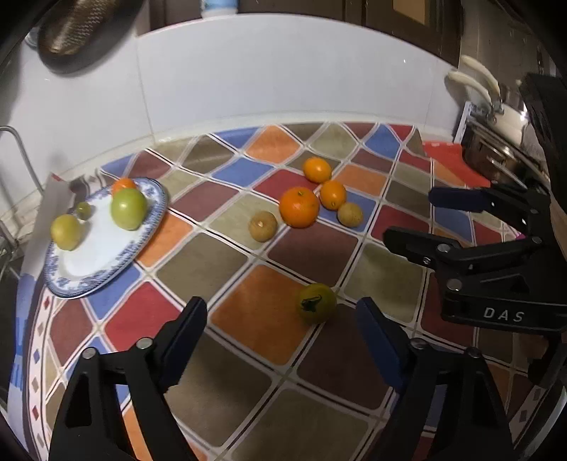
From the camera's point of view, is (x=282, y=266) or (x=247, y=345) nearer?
(x=247, y=345)

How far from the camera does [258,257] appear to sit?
0.196 m

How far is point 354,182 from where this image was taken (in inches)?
11.14

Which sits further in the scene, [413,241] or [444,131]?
[444,131]

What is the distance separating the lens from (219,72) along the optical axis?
253 mm

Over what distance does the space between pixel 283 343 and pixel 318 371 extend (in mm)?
32

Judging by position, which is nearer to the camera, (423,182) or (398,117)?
(423,182)

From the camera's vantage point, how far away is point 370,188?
0.274 metres

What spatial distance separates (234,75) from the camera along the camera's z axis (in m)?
0.263

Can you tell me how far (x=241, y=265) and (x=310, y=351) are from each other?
9.4 cm

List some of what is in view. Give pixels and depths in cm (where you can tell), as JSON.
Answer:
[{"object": "small orange", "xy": [124, 184]}, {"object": "big green fruit", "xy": [128, 209], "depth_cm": 19.5}, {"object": "bench", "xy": [248, 326], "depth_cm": 15.1}, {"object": "plate", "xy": [103, 262], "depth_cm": 18.2}]

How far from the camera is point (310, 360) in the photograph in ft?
0.438

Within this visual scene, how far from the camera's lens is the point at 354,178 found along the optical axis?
28.9 cm

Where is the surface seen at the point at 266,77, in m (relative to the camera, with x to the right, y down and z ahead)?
(-0.023, -0.262, 0.277)

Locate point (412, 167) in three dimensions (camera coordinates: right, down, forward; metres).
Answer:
(0.239, -0.134, 0.329)

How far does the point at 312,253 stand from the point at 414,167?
0.293m

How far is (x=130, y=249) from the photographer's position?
18.7 centimetres

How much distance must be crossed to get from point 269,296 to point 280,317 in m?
0.020
